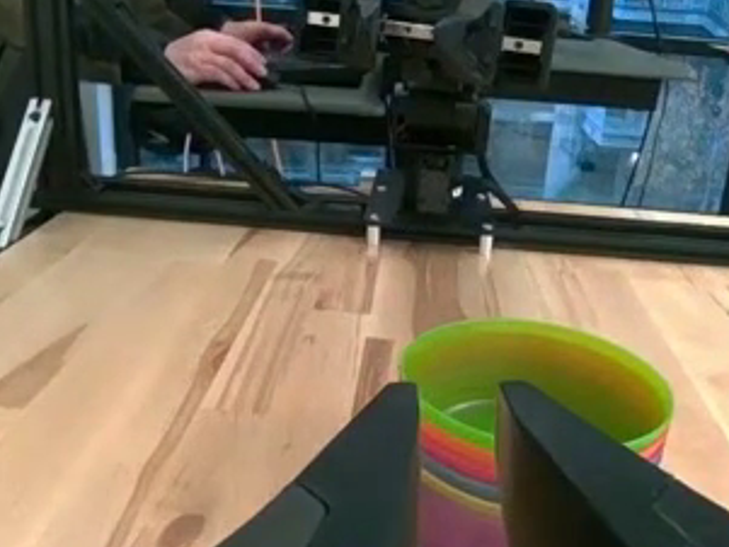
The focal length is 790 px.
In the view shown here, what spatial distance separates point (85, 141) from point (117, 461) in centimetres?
45.8

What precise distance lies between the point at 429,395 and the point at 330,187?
531mm

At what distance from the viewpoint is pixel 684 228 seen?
0.797 meters

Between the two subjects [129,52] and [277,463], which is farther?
[129,52]

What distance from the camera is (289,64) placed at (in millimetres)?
1232

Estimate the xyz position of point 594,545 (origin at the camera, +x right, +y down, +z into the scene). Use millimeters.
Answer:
(20, 24, 67)

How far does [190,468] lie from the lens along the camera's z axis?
0.398 m

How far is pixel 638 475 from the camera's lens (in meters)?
0.074

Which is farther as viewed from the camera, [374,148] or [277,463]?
[374,148]

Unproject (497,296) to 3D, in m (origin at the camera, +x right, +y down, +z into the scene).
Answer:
(0.110, 0.019, 0.640)

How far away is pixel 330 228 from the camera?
0.759 m

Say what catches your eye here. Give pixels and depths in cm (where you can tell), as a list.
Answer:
- pink bowl [456,509]: 31.0 cm
- green bowl [536,381]

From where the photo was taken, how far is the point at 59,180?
2.512 feet

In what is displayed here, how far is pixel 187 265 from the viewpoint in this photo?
2.170 ft

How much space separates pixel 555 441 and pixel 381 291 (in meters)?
0.548

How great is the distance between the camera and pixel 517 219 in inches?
31.29

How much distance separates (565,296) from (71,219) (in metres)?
0.461
